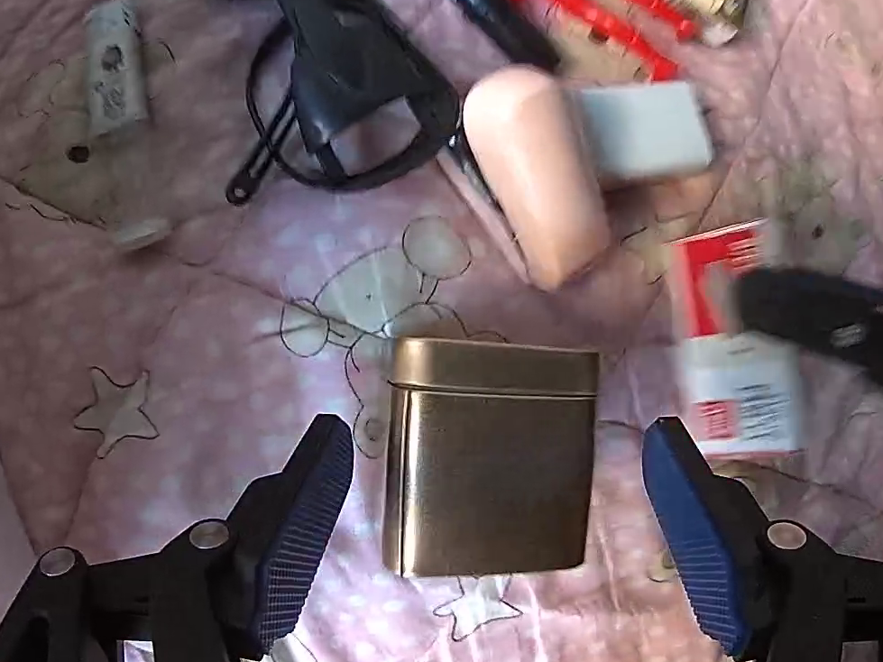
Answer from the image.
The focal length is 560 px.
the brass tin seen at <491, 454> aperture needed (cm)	4.3
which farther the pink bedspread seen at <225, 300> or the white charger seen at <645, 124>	white charger
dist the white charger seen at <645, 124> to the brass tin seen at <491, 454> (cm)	11.1
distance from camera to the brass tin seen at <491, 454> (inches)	4.2
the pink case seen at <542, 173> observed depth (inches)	5.2
